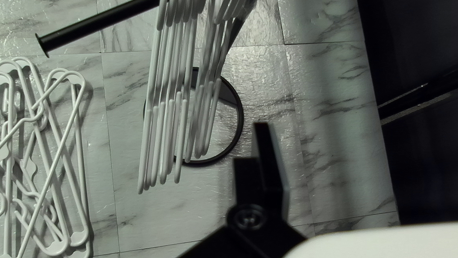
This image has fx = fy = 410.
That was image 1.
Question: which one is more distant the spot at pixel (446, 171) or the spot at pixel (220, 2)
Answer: The spot at pixel (446, 171).

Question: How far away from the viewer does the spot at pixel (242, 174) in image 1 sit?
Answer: Approximately 5.0 inches.

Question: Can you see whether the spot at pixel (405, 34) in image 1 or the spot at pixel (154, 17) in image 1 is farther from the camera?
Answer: The spot at pixel (405, 34) in image 1.

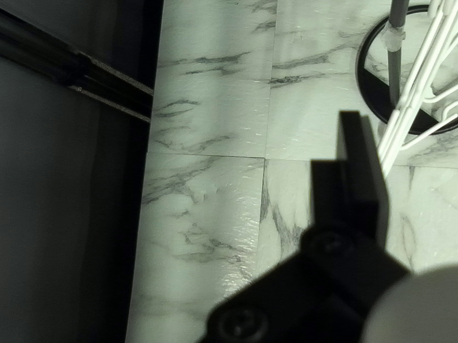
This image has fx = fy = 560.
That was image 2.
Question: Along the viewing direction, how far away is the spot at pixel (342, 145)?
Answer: Approximately 5.1 inches.

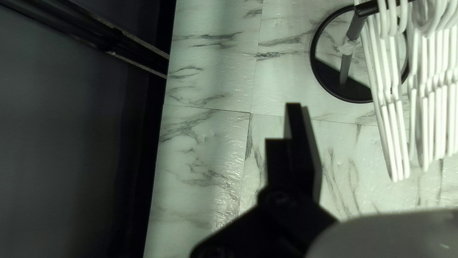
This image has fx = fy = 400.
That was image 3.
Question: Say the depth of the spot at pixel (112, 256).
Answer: Approximately 32.0 inches.

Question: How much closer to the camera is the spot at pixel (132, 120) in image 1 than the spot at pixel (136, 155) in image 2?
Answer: 11.5 inches.

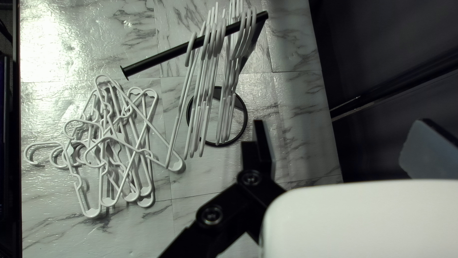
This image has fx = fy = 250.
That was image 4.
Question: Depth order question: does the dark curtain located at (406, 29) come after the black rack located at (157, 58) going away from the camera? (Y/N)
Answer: Y.

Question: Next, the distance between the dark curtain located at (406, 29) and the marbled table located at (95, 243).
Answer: Approximately 34.3 inches.

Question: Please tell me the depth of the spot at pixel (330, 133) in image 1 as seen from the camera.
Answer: Approximately 28.1 inches.

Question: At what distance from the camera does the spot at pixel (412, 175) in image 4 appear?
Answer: Approximately 5.5 inches.

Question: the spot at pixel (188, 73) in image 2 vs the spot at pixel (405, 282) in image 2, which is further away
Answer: The spot at pixel (188, 73) in image 2.

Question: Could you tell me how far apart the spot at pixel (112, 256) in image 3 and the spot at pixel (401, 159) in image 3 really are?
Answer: Approximately 23.8 inches.

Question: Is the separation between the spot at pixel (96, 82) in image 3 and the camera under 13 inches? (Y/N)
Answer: N.

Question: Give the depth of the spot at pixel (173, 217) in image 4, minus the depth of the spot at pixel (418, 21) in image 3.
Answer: 10.0 inches.

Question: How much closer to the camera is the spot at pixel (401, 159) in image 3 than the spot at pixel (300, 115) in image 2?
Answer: 11.0 inches.

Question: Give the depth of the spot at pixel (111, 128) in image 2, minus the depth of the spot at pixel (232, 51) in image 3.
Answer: 6.7 inches.

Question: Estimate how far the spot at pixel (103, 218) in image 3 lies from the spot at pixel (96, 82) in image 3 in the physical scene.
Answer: Approximately 9.8 inches.

